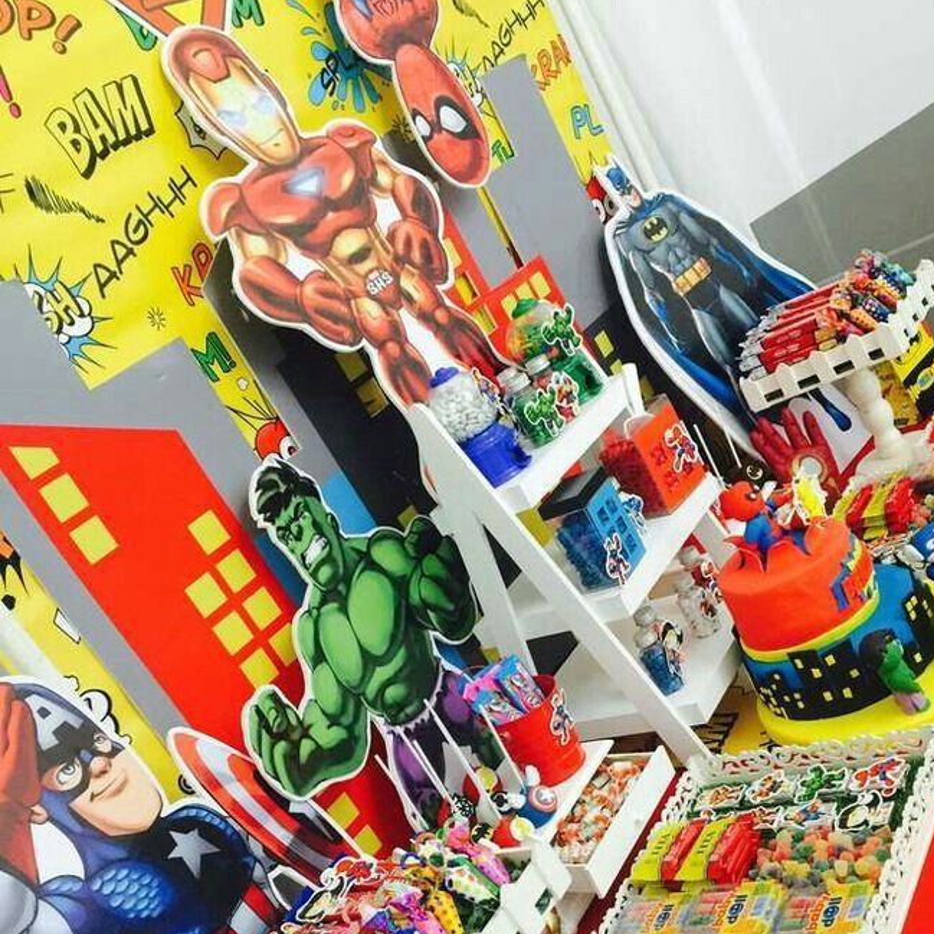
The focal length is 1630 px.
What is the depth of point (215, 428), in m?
1.406
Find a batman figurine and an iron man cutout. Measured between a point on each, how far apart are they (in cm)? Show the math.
Batman figurine: at (698, 288), depth ~ 189.2 cm
Iron man cutout: at (323, 222), depth ~ 144.2 cm
Gap in the image plane ~ 38.2 cm
Depth gap = 189.2 - 144.2 = 45.0 cm
Distance = sqrt(gap in the image plane**2 + depth gap**2) = sqrt(38.2**2 + 45.0**2) = 59.0 cm
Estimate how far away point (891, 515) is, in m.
1.669
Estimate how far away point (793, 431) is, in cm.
187.6
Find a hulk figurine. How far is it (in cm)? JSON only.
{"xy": [366, 649], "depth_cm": 147.7}
